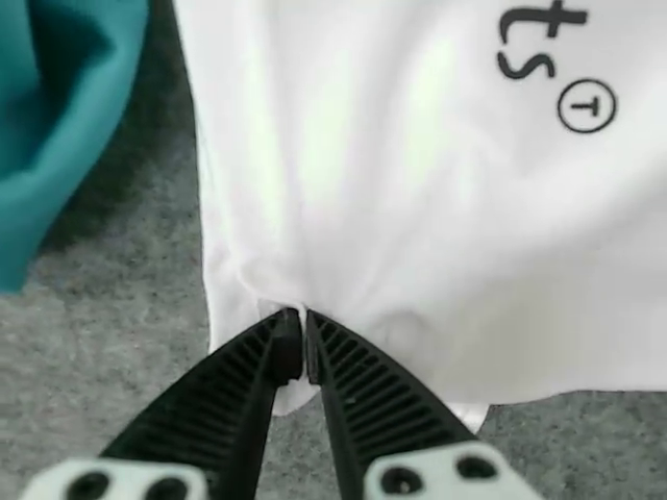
1. What's the distance to the white shirt @ column 417, row 208 from the camera position? Use mm. Answer in a sentence.
The camera is 114 millimeters from the white shirt @ column 417, row 208.
2. What's the distance to the surface at column 26, row 65 from the camera position? Use mm. Answer in a sentence.
The camera is 77 millimeters from the surface at column 26, row 65.
3. What's the distance to the surface at column 609, row 474 from the camera position? Use mm. Answer in a sentence.
The camera is 142 millimeters from the surface at column 609, row 474.
4. What's the distance to the surface at column 214, row 271 from the camera position? Use mm. Answer in a sentence.
The camera is 120 millimeters from the surface at column 214, row 271.
5. What's the distance to the surface at column 403, row 267 from the camera position? Use mm. Answer in a sentence.
The camera is 118 millimeters from the surface at column 403, row 267.
6. What's the distance to the surface at column 124, row 454 from the camera position? Use mm. Answer in a sentence.
The camera is 79 millimeters from the surface at column 124, row 454.
7. Say the depth of the surface at column 210, row 219. Use mm. Answer in a sentence.
It's roughly 117 millimeters from the lens.
